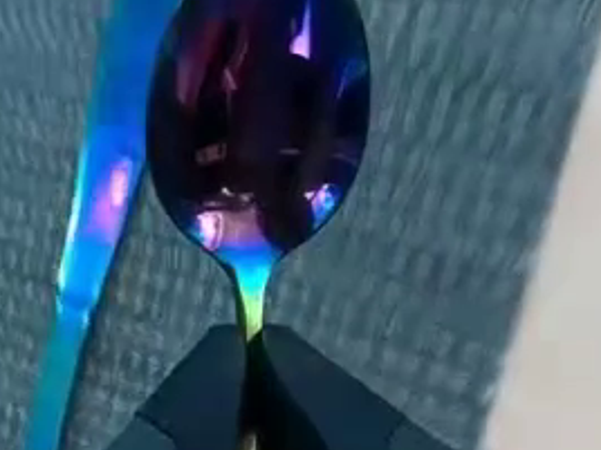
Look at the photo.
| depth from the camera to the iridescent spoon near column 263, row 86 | 4.1 inches |
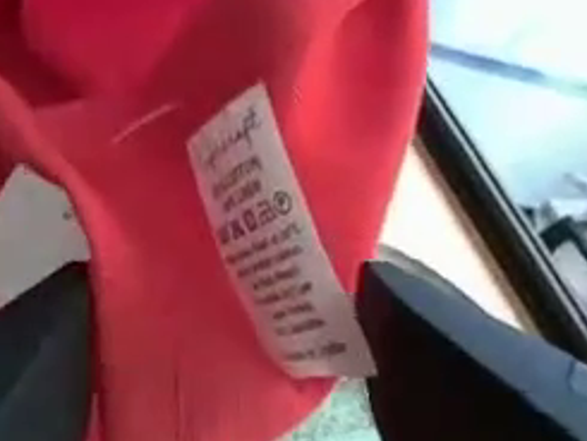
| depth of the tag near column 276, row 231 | 4.0 inches |
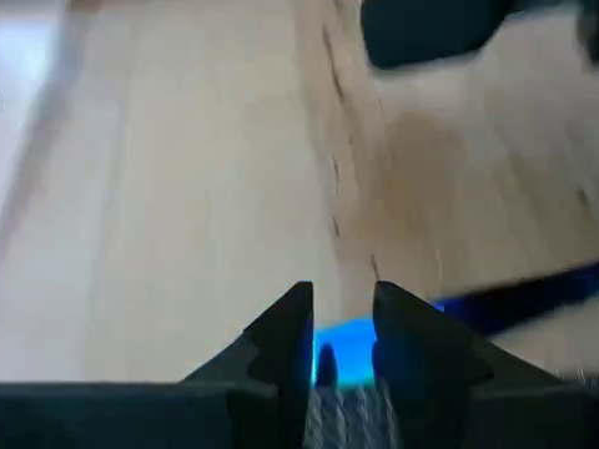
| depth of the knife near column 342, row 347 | 5.2 inches |
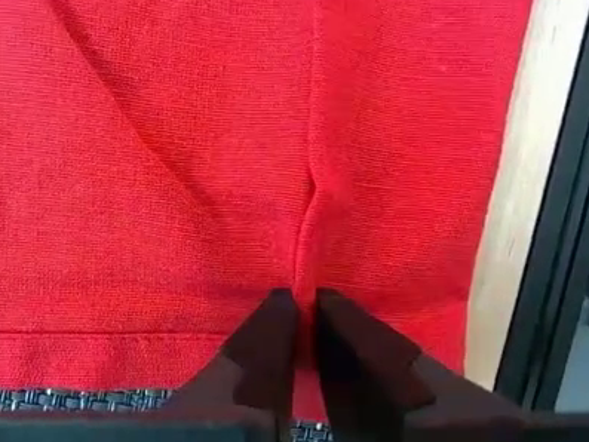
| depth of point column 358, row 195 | 4.5 inches |
